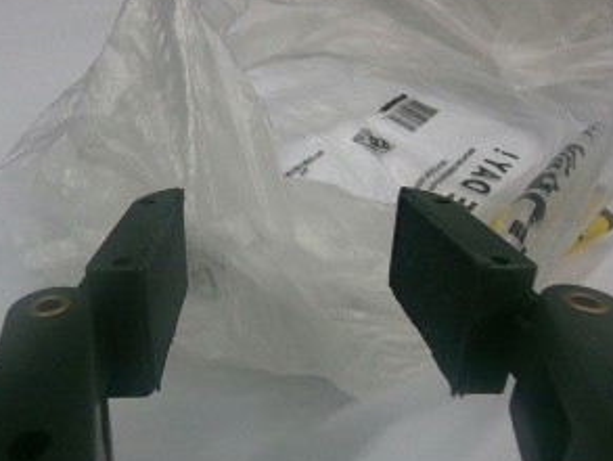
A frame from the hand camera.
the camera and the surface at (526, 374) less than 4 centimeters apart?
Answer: no
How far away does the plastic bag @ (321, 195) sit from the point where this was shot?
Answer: approximately 15.1 centimeters
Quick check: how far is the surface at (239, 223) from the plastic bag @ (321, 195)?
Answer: approximately 3.3 centimeters
